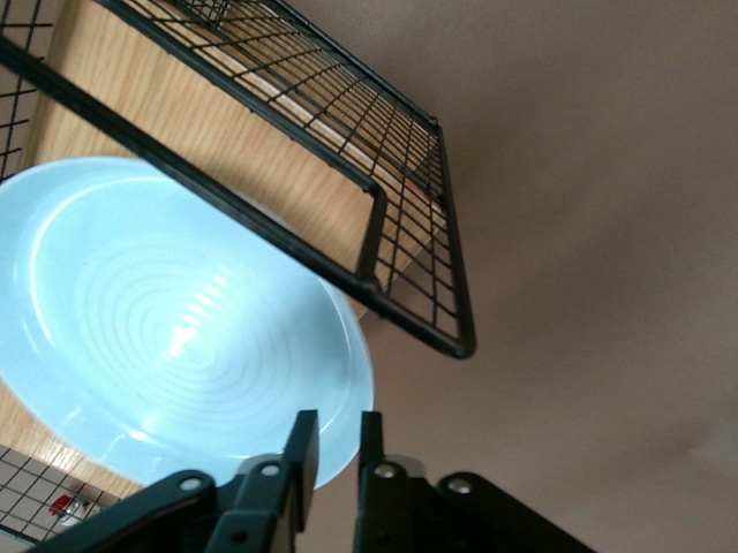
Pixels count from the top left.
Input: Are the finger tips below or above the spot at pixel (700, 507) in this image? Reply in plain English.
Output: In the image, the finger tips are above the spot at pixel (700, 507).
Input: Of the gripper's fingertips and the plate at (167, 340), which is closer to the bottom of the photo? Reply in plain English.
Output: The gripper's fingertips are closer to the bottom edge than the plate at (167, 340).
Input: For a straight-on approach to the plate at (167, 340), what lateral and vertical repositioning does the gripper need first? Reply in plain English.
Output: The alignment correction needed for the plate in the gripper frame is 3.1 inches to the left and 1.1 inches up.
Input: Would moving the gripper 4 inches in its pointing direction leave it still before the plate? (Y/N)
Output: N.
